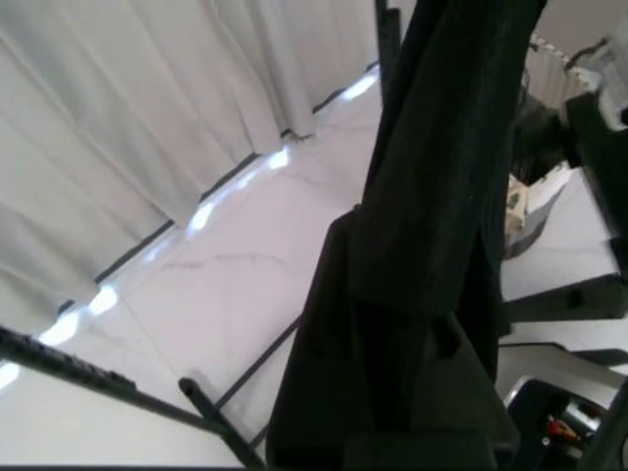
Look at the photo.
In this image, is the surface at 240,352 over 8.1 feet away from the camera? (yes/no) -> No
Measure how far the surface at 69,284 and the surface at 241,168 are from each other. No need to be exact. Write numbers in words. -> Two feet
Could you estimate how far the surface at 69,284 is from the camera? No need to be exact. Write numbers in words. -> Four feet
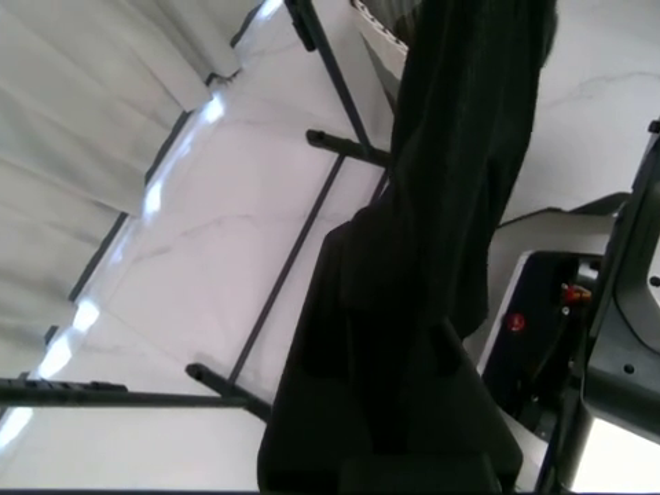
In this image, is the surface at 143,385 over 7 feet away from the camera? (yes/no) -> No
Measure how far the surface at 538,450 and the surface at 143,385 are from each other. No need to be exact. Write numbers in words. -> Three feet
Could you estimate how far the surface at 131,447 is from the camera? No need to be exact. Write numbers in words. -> Four feet
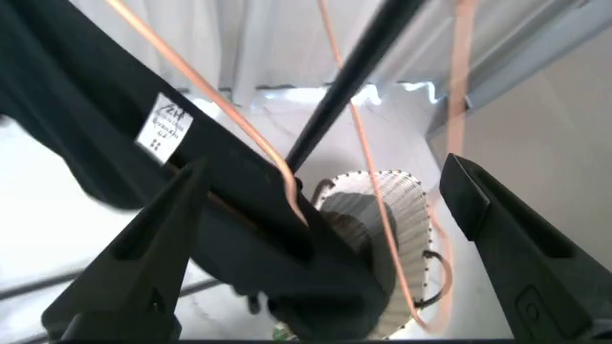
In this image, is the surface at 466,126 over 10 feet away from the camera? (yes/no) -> No
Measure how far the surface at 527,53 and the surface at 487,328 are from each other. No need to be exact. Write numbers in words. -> Four feet
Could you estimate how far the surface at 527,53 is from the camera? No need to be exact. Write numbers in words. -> Four feet
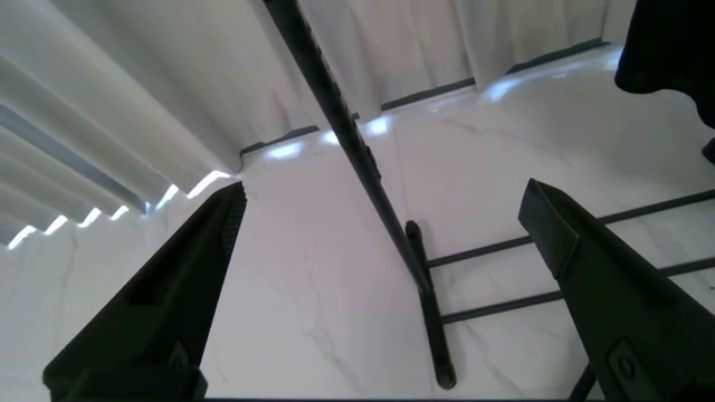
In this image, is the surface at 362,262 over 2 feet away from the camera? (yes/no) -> Yes
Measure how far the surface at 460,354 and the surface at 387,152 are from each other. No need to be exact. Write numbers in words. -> Two feet
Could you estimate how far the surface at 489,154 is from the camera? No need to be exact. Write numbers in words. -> Three feet
